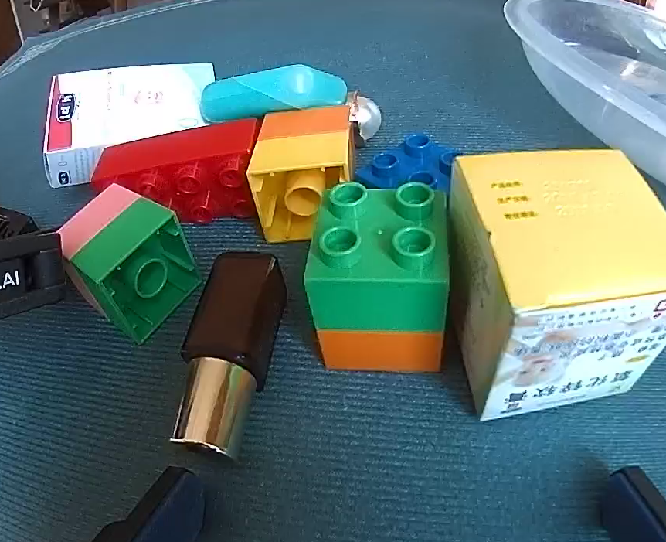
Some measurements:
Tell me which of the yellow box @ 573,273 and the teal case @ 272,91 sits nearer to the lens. the yellow box
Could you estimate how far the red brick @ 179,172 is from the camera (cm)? around 15.7 cm
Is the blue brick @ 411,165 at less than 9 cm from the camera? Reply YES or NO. NO
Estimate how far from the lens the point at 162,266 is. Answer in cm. around 13.9 cm
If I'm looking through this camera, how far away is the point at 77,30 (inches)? around 19.1 in
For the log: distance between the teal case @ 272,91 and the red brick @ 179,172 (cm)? around 4.4 cm
